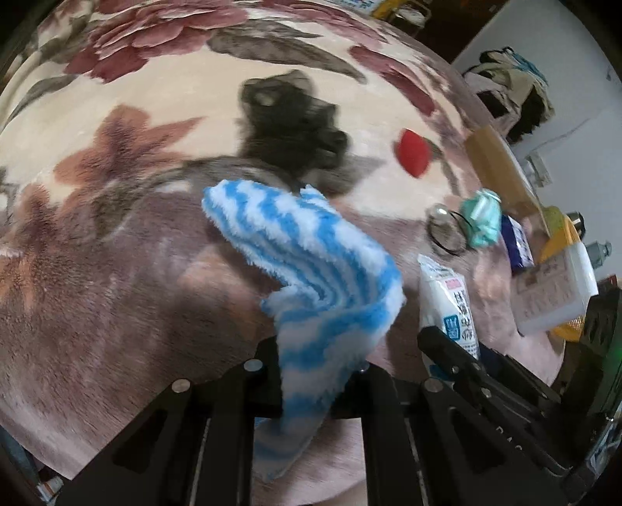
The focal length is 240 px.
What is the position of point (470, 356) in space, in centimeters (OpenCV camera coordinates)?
(9.4, 5.6, 11.0)

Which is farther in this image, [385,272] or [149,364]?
[149,364]

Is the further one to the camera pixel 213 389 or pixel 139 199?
pixel 139 199

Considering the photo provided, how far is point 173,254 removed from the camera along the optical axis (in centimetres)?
15.0

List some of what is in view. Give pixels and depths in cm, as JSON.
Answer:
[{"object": "blue-and-white striped cloth", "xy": [311, 273], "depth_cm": 9.0}, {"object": "floral blanket", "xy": [117, 241], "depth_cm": 13.6}]

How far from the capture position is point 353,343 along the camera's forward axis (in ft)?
0.224

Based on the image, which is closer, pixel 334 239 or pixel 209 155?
pixel 334 239

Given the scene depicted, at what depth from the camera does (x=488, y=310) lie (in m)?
0.223

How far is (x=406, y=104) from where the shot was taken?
11.40 inches

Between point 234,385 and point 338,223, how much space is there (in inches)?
2.60

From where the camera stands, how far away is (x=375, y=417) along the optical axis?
54 millimetres

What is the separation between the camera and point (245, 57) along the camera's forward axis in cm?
25.6

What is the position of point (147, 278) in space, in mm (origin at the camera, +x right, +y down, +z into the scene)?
(-116, 13, 141)

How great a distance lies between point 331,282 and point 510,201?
1.245 ft

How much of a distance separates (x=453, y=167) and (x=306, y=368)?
0.341m

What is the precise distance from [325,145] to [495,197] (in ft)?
0.707

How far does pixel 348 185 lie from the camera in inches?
8.07

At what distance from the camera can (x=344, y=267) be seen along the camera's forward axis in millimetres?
81
